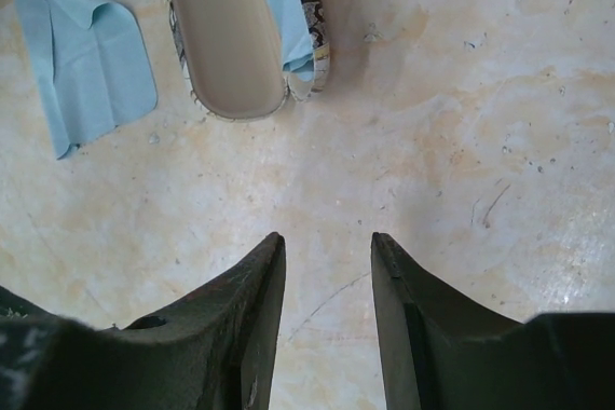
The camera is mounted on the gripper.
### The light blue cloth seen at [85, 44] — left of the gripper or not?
yes

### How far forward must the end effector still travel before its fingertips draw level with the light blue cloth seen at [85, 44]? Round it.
about 21 centimeters

